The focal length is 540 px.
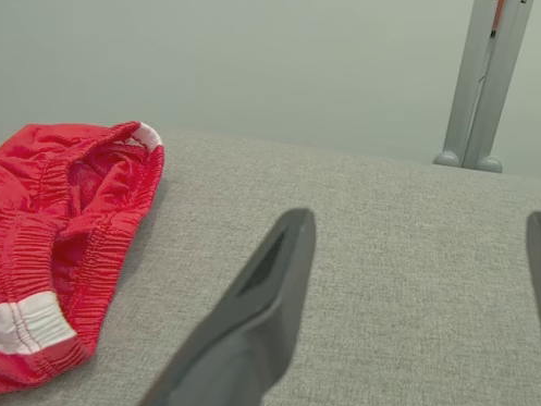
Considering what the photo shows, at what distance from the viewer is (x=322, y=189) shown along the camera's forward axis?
38.1cm

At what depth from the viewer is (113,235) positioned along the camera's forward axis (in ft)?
0.951

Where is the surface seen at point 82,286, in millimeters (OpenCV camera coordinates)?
(-87, 40, 282)

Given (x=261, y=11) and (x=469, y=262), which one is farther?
(x=261, y=11)

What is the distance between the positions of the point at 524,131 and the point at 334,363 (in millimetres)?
609

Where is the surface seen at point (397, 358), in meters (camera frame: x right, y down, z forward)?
(0.060, 0.074, 0.246)

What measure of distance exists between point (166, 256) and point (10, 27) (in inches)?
23.37

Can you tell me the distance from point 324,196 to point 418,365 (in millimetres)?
157

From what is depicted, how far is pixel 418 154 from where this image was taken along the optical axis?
765 mm

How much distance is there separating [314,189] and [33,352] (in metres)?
0.203

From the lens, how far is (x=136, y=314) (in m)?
0.276

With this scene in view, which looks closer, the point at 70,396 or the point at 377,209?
the point at 70,396

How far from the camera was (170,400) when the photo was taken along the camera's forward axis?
0.229 feet

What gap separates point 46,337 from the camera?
233 mm

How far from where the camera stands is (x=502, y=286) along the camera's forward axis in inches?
11.26

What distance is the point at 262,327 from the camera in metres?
0.080

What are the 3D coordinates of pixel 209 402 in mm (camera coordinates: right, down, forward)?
(-7, 25, 70)

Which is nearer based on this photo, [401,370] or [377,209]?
[401,370]

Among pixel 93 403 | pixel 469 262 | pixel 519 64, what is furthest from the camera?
pixel 519 64

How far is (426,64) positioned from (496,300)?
1.623ft

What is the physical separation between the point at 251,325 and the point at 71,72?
783mm

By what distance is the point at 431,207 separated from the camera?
36.6cm

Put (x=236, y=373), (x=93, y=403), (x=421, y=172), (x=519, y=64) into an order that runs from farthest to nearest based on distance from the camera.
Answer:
1. (x=519, y=64)
2. (x=421, y=172)
3. (x=93, y=403)
4. (x=236, y=373)
